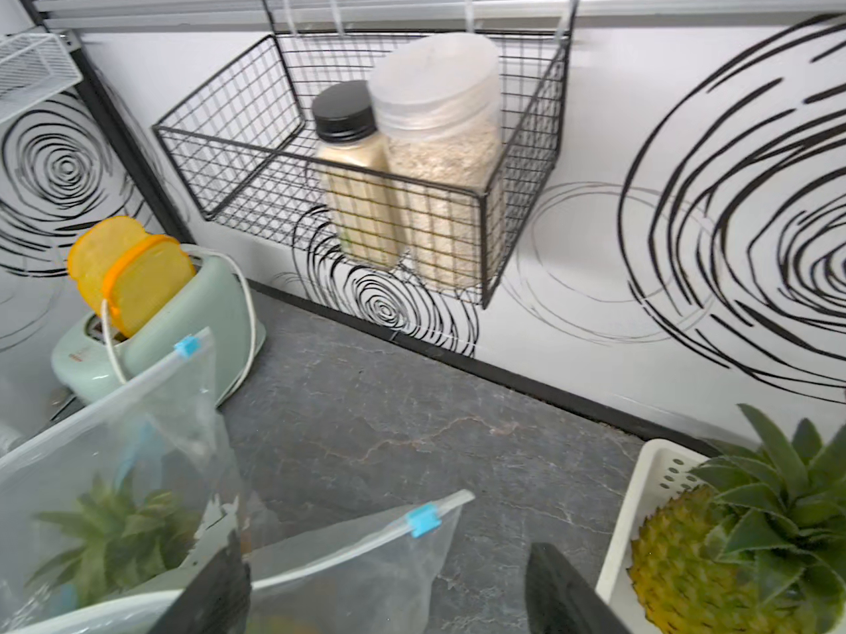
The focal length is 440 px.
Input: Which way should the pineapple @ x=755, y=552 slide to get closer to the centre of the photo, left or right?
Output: left
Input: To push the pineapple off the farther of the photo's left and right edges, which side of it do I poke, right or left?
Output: right
